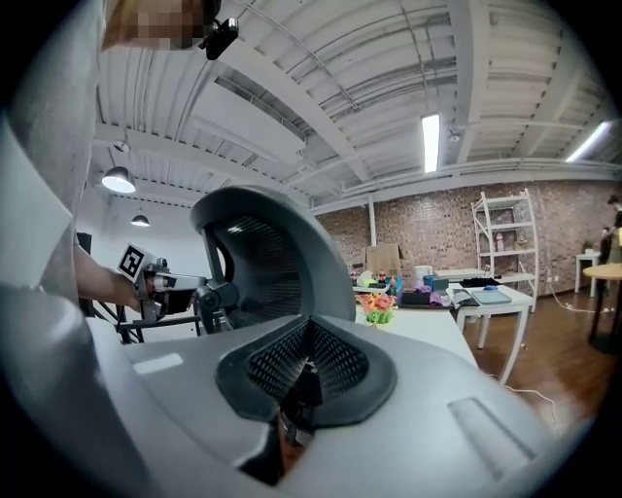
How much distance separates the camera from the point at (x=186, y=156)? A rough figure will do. Estimated at 1.8 metres.
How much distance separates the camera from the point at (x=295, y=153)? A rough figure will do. Estimated at 2.0 metres.
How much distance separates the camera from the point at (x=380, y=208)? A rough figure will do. Estimated at 3.1 metres.
